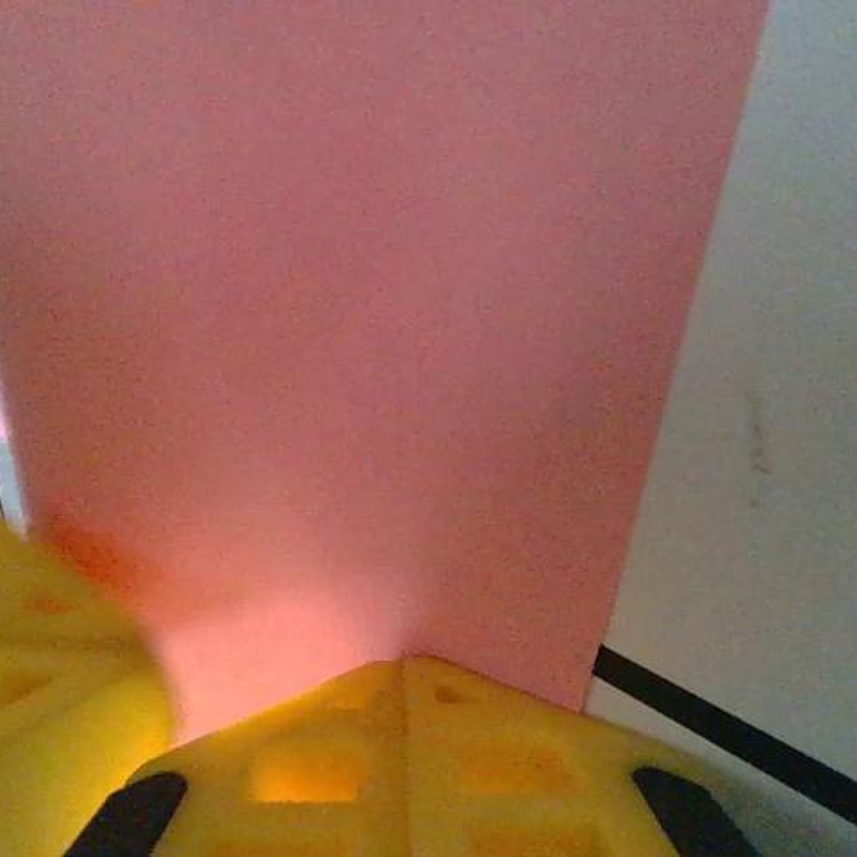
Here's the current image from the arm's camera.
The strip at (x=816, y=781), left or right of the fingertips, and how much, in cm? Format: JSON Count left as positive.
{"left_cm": -3.2}
